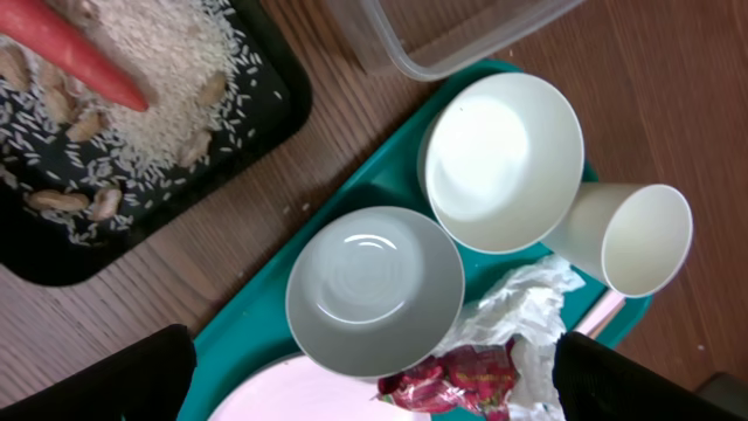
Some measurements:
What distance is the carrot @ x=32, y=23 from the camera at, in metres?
0.180 m
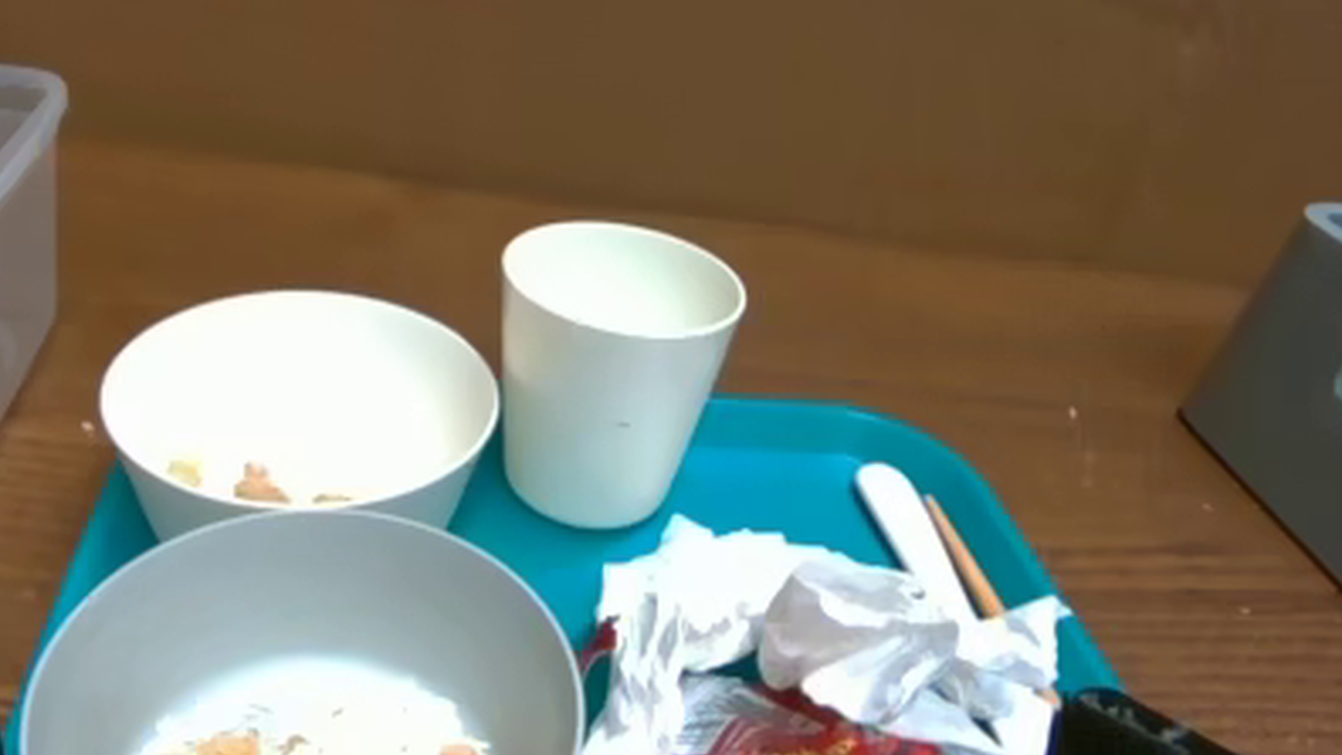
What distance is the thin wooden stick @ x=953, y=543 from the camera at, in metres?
0.381 m
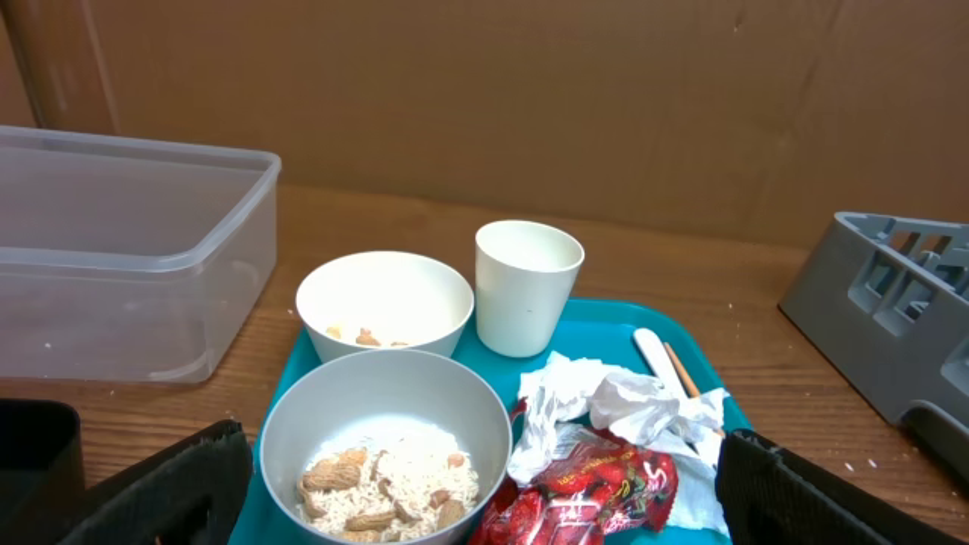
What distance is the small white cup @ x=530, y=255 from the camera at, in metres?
0.381 m
